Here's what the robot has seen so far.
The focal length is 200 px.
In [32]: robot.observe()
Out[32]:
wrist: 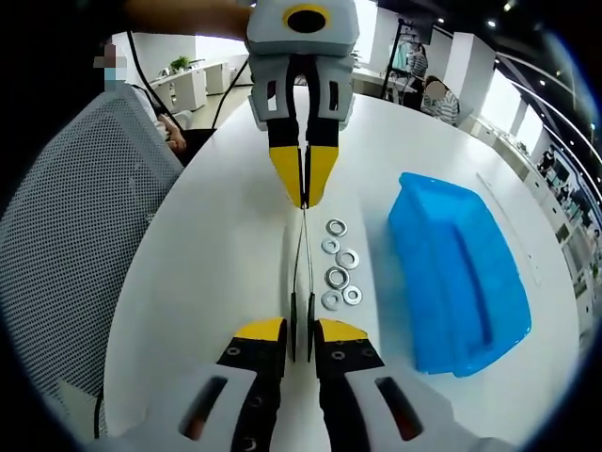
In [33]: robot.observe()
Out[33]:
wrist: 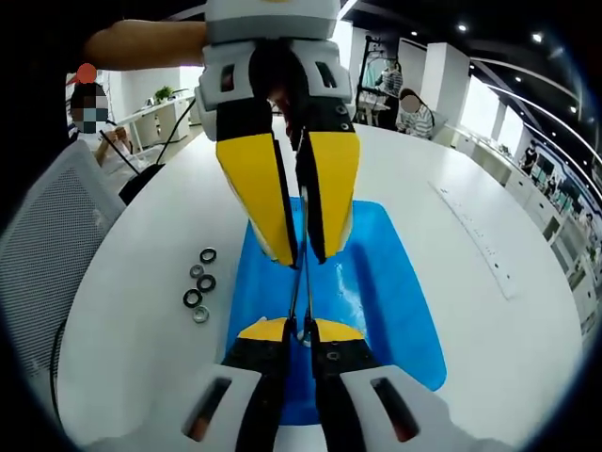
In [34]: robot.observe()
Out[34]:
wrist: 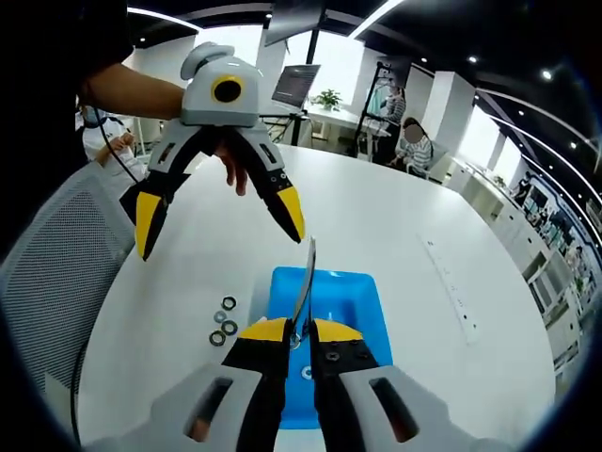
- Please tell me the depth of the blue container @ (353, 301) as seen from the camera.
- 24.8cm
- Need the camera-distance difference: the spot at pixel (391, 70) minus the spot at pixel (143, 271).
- 101.6cm
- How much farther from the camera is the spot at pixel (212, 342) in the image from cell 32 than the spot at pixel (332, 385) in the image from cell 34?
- 5.5cm
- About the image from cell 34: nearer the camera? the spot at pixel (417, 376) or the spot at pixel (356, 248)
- the spot at pixel (417, 376)
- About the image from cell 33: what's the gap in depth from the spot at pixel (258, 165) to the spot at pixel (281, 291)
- 10.1cm
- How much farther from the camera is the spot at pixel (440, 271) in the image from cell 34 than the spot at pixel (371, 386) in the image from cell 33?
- 29.2cm
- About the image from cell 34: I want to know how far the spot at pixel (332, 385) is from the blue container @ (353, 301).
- 20.6cm
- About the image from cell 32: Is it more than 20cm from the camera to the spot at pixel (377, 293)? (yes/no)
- no
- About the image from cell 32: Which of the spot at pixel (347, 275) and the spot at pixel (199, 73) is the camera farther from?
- the spot at pixel (199, 73)
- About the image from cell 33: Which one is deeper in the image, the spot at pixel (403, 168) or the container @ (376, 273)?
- the spot at pixel (403, 168)
